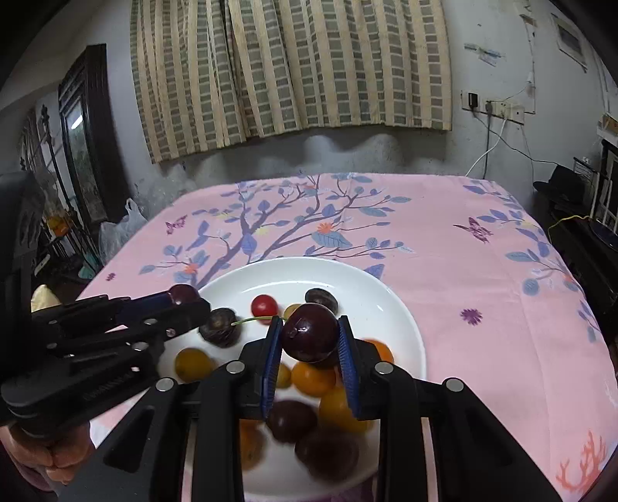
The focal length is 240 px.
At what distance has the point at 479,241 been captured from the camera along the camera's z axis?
1.003 feet

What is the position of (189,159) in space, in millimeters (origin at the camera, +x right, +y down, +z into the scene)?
(-632, -542, 1042)

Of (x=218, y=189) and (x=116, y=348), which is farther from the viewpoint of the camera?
(x=218, y=189)

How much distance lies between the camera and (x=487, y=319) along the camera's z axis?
0.663ft

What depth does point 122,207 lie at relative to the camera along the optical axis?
1152 millimetres

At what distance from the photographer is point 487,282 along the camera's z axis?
24.1 cm

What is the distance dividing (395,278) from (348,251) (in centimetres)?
8.0

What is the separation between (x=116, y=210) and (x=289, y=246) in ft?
4.794

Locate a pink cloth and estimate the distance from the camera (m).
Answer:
(443, 239), 0.323 m

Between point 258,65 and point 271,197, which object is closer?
point 271,197

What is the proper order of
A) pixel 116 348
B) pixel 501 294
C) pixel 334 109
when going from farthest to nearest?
1. pixel 334 109
2. pixel 501 294
3. pixel 116 348

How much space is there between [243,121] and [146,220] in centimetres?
73.1

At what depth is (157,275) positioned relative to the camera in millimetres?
350

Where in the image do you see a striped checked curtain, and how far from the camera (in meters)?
(294, 66), 0.672 meters

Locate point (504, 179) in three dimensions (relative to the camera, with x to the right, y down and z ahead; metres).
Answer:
(0.868, -0.375, 0.752)

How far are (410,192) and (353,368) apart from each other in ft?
1.497

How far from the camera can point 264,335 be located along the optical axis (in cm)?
23.7

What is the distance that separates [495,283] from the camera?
0.770 feet

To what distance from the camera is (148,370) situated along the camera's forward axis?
7.2 cm
